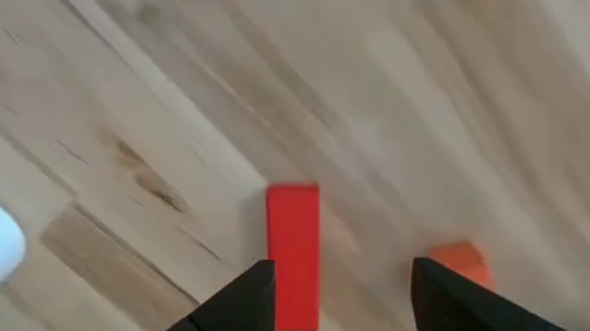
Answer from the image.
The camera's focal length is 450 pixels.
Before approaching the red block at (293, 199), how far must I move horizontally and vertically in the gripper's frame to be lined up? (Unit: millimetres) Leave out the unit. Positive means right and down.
[-18, 32]

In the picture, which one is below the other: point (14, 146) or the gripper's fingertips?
the gripper's fingertips

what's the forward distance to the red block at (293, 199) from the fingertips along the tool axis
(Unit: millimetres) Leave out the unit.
139

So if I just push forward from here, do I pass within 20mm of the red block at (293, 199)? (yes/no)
no

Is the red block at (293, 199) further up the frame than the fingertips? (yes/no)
yes

